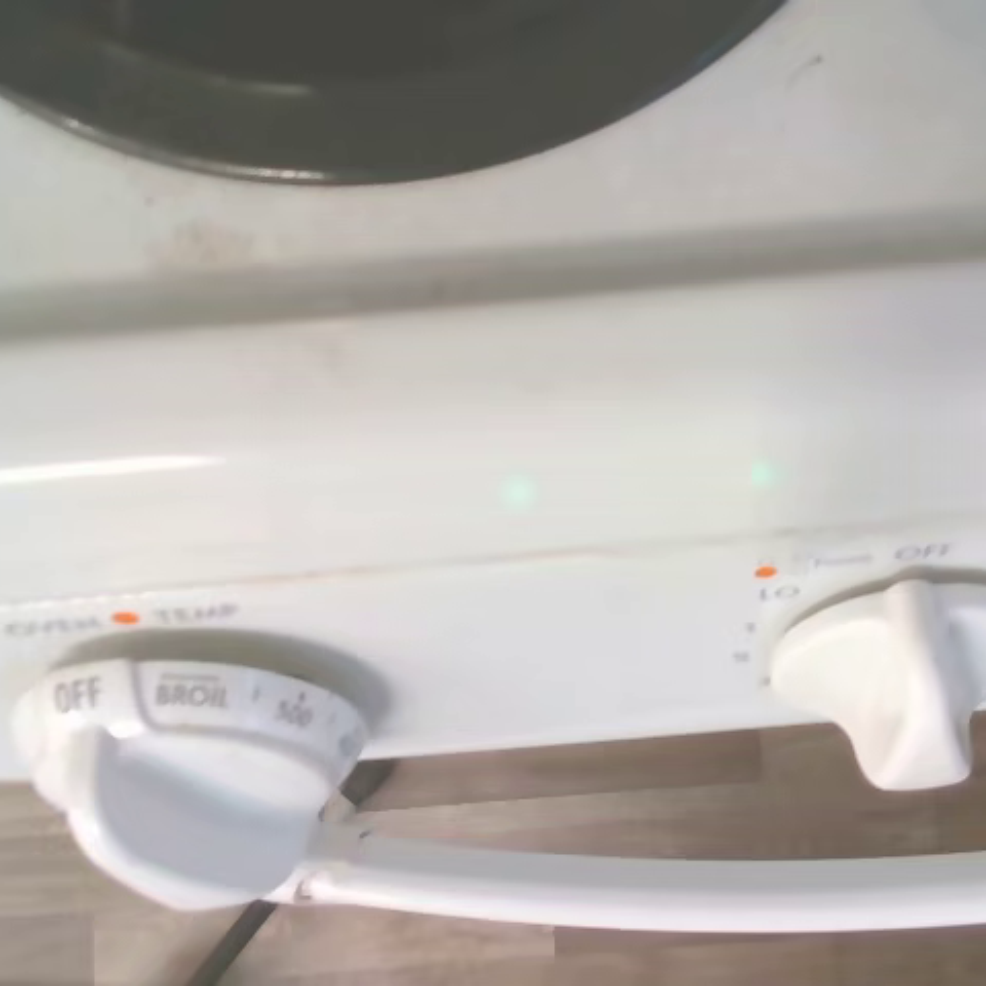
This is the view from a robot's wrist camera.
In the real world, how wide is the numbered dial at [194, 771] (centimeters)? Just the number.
3.8

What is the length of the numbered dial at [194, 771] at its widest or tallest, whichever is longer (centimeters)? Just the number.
5.6

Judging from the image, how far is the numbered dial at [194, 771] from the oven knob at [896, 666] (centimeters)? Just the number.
11.9

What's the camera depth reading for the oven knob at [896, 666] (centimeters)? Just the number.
20.7

